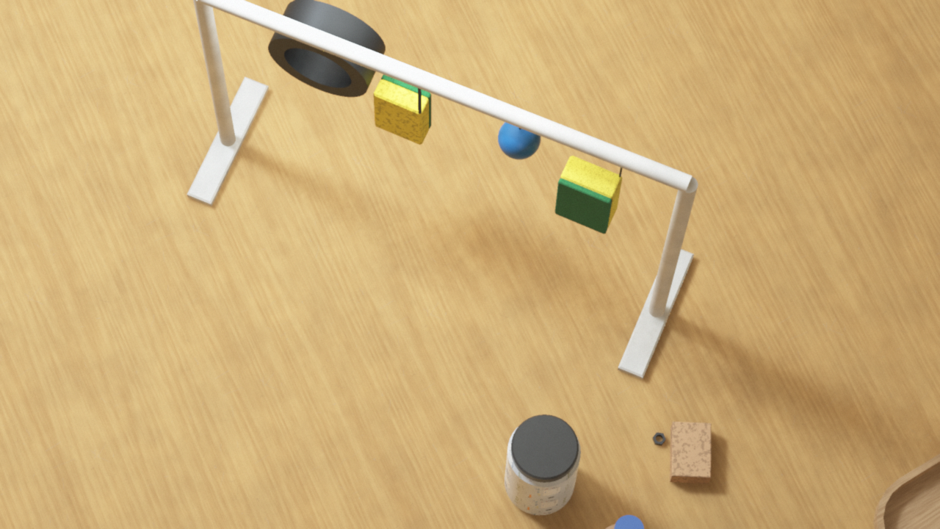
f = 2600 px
The estimated depth of the point at (x=663, y=319) from the camera is 2.93 metres.
Measured point to point, the sponge at (x=587, y=195) and the point at (x=44, y=325) are 0.69 metres apart.
In this image, the depth of the point at (x=351, y=369) is roughly 2.92 metres.
